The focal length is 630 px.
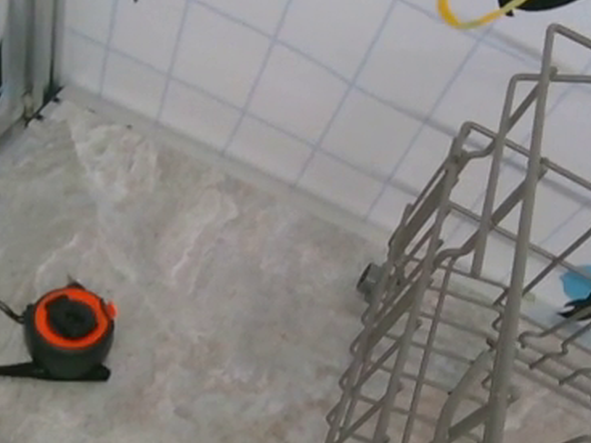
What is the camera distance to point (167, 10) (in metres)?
0.53

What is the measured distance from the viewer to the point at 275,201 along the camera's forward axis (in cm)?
56.8

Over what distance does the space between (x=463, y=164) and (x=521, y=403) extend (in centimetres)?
22.9

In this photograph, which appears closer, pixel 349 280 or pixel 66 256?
pixel 66 256

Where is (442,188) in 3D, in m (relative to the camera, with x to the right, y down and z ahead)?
(0.093, -0.020, 0.410)

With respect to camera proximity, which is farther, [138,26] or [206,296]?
[138,26]

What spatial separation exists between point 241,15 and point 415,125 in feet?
0.55

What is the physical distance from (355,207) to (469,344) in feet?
0.55

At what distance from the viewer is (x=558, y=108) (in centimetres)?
49.7

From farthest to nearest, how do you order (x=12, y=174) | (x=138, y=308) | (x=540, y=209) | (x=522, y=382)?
(x=540, y=209)
(x=522, y=382)
(x=12, y=174)
(x=138, y=308)

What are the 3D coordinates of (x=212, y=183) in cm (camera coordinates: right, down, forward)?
(-7.3, -3.2, 55.6)

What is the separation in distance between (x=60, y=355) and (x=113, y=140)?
0.23 metres

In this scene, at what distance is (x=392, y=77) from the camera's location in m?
0.52

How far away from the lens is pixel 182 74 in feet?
1.86

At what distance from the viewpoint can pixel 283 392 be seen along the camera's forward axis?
0.44 m

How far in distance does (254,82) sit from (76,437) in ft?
1.07

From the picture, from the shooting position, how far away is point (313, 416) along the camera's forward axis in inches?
17.30

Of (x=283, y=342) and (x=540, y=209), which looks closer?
(x=283, y=342)

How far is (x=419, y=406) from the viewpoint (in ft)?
1.55

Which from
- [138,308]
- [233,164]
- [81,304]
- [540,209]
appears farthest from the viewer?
[233,164]

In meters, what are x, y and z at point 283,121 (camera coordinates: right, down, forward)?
(-0.011, -0.088, 0.570)

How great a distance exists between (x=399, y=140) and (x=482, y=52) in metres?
0.10

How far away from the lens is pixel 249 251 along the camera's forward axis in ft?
1.71
